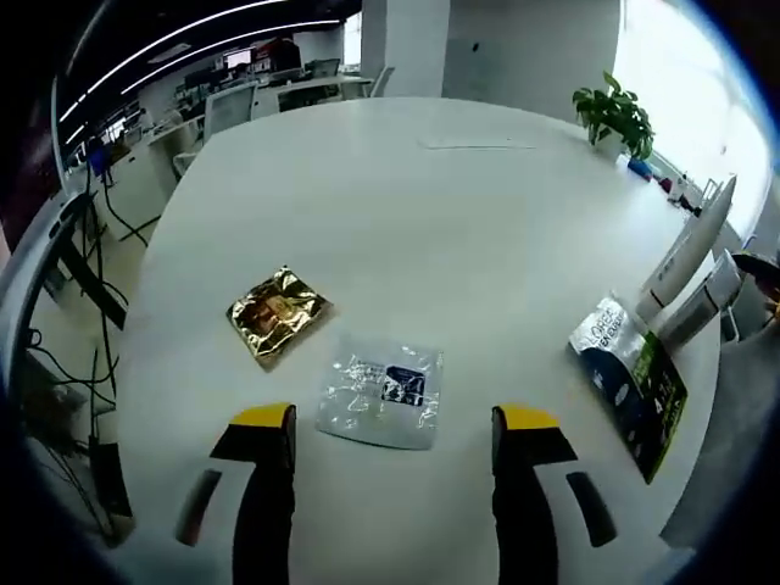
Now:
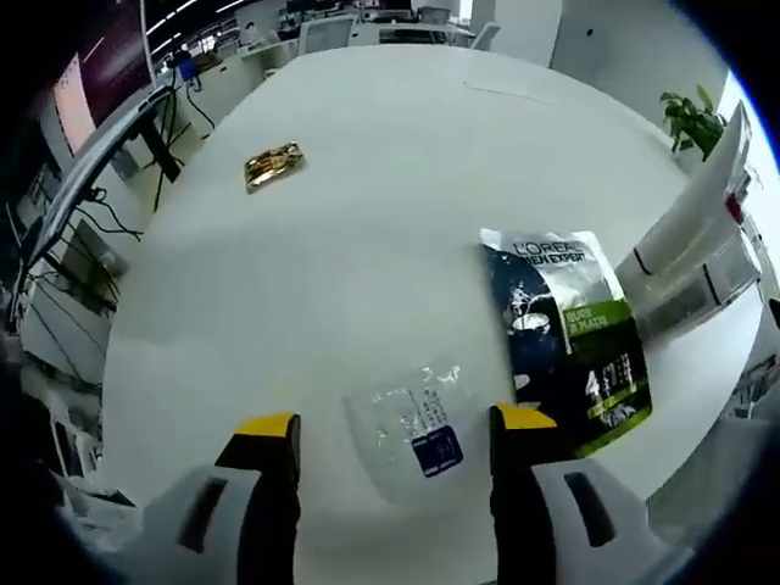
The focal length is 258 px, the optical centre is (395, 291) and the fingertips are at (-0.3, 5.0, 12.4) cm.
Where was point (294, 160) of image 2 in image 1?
[309, 304]
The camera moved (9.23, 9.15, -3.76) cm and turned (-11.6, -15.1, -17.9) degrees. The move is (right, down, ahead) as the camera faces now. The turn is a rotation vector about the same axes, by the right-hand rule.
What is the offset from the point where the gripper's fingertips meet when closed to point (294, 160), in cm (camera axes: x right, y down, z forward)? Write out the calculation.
In image 1: (309, 304)
Lens distortion: too large to triangulate
Depth by eye ≈ 21.7 cm
Right of the camera ≈ -10.0 cm
Down from the camera ≈ -13.0 cm
From the fingertips = (right, down, depth) - fingertips = (-10.0, -13.0, 21.7) - (-0.3, 5.0, 12.4) = (-9.7, -18.0, 9.3) cm
Would the fingertips close on that exact spot? no
